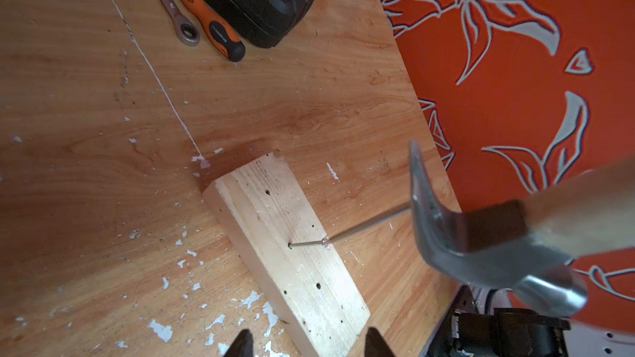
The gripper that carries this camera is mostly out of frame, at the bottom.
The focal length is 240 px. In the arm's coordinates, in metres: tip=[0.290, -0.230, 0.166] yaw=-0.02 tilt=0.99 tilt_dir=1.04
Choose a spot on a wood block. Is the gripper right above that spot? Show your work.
Wood block: pixel (256, 200)
Going straight down, the gripper lands at: (209, 318)
Offset right in the picture ≈ 0.017 m
Offset up in the picture ≈ 0.093 m
Picture right, in the arm's axes = (cos(yaw), sin(yaw)) = (cos(-0.02), sin(-0.02)) = (1.000, -0.020)
Picture up, in the arm's axes = (-sin(yaw), cos(yaw)) = (0.020, 1.000)
Move = offset right × picture right + offset up × picture up = 0.017 × (1.000, -0.020) + 0.093 × (0.020, 1.000) = (0.019, 0.093) m
New position = tip + move = (0.290, -0.230) + (0.019, 0.093) = (0.309, -0.137) m
Length of the move = √(0.019² + 0.093²) = 0.095 m
Lined up (within 0.02 m)? 0.095 ≥ 0.02, so no
